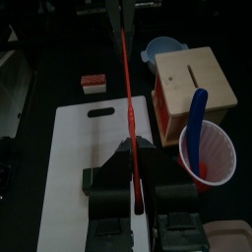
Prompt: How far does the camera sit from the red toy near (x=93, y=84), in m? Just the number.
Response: 0.452

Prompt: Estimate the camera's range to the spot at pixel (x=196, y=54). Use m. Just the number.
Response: 0.366

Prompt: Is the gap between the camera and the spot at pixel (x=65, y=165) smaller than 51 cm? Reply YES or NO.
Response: YES

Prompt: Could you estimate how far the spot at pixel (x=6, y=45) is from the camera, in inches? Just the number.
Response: 20.9

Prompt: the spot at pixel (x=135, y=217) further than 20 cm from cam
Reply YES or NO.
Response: YES

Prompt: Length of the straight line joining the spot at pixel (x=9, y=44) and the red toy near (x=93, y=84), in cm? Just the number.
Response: 35.0

